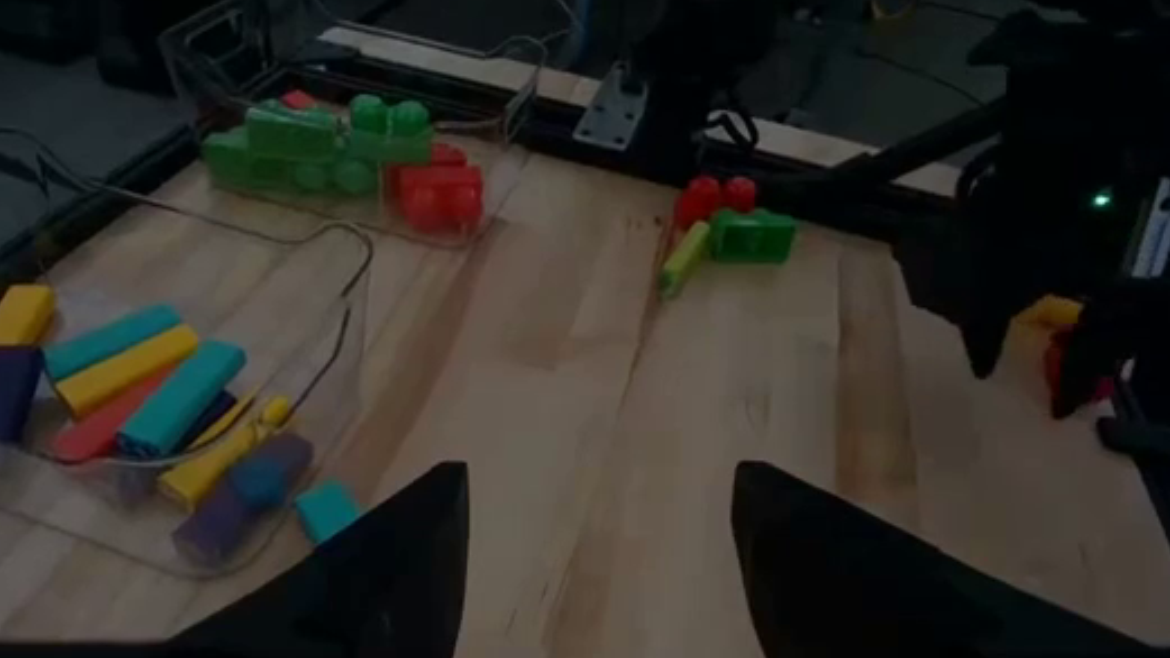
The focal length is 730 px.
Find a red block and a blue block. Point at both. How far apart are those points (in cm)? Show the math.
Red block: pixel (77, 434), depth ~ 36.4 cm
Blue block: pixel (158, 425), depth ~ 35.8 cm
Offset in the image plane ~ 4.5 cm
Depth offset = 36.4 - 35.8 = 0.6 cm
Total distance = sqrt(offset in the image plane**2 + depth offset**2) = sqrt(4.5**2 + 0.6**2) = 4.5 cm
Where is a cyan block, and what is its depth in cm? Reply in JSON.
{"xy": [72, 355], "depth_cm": 40.3}
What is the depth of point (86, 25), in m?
2.363
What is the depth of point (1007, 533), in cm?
41.9
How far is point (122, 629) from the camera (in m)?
0.320
